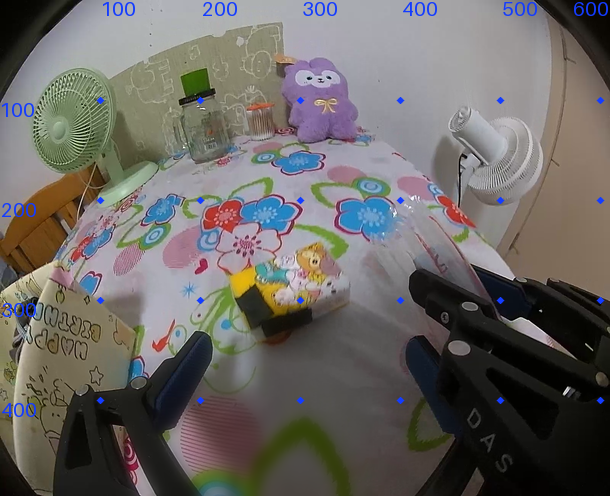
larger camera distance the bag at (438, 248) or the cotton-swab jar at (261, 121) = cotton-swab jar
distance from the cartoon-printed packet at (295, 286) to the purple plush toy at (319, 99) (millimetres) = 385
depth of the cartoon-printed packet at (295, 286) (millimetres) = 155
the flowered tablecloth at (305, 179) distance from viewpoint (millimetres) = 299
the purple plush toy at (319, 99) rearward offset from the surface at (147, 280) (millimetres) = 158
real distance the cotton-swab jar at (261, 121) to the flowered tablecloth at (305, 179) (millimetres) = 233
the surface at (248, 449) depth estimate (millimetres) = 105
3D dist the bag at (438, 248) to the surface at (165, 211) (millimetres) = 333
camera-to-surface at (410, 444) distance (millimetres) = 99
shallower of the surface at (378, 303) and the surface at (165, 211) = surface at (378, 303)
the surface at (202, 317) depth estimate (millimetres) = 170
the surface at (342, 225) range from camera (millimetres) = 229
